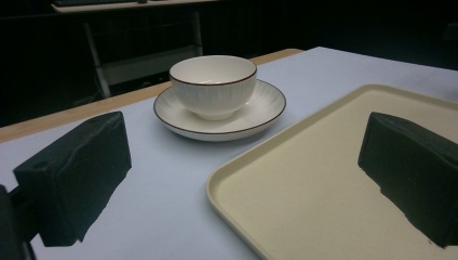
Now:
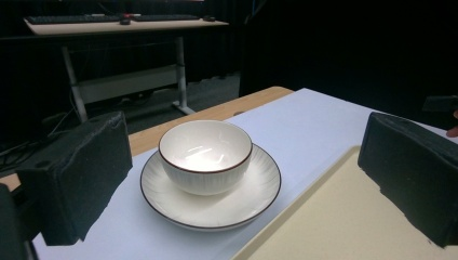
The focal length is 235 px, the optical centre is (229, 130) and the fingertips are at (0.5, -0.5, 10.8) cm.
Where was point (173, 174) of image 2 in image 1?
[182, 92]
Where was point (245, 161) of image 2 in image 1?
[249, 79]
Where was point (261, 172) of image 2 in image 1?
[269, 104]
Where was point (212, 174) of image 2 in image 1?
[217, 87]
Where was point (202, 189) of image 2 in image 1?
[208, 102]
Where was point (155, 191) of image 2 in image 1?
[169, 117]
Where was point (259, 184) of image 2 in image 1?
[265, 112]
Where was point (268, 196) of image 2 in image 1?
[272, 115]
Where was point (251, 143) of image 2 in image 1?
[255, 68]
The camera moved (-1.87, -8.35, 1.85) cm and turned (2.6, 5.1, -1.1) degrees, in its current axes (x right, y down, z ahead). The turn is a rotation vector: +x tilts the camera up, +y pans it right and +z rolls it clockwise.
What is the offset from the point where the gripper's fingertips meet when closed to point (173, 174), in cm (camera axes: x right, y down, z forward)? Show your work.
Match in image 1: (182, 92)
Lens distortion: small
Corrected for the turn = (182, 92) rotated by (-2.6, -5.1, 1.1) degrees = (161, 101)
Parallax in y = 101 - 174 = -73 px
Pixels from centre = 101 - 130 = -29 px
Depth = (focal length * move down - pixels from centre * move ahead) / parallax = (235 * (-8.35) - (-29) * 1.85) / (-73) = (-1962.25 - (-53.65)) / (-73) = -1908.6 / (-73) = 26.1 cm
Right of the camera = (x - centre x) * depth / focal length = (173 - 229) * 26.1 / 235 = -6.2 cm
Down from the camera = (y - centre y) * depth / focal length = (174 - 130) * 26.1 / 235 = 4.9 cm
From the fingertips = (right, down, depth) - fingertips = (-6.2, 4.9, 26.1) - (0.5, -0.5, 10.8) = (-6.7, 5.4, 15.3) cm
Would closing now pinch that exact spot? no
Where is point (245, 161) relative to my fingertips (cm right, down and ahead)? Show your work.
Match in image 1: (249, 79)
Lens distortion: small
Corrected for the turn = (249, 79) rotated by (-2.6, -5.1, 1.1) degrees = (229, 90)
Parallax in y = 90 - 161 = -71 px
Pixels from centre = 90 - 130 = -40 px
Depth = (focal length * move down - pixels from centre * move ahead) / parallax = (235 * (-8.35) - (-40) * 1.85) / (-71) = (-1962.25 - (-74)) / (-71) = -1888.25 / (-71) = 26.6 cm
Right of the camera = (x - centre x) * depth / focal length = (245 - 229) * 26.6 / 235 = 1.8 cm
Down from the camera = (y - centre y) * depth / focal length = (161 - 130) * 26.6 / 235 = 3.5 cm
From the fingertips = (right, down, depth) - fingertips = (1.8, 3.5, 26.6) - (0.5, -0.5, 10.8) = (1.3, 4.0, 15.8) cm
Would closing now pinch that exact spot? no
